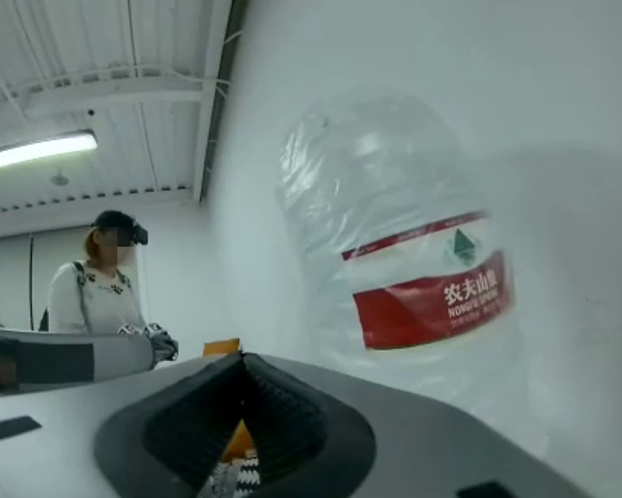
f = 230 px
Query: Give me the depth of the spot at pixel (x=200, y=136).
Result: Roughly 174.6 centimeters.
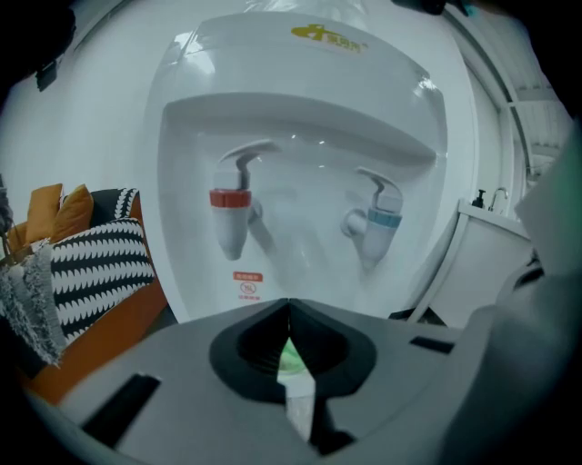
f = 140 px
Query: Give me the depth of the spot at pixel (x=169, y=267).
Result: Roughly 10.8 centimeters.
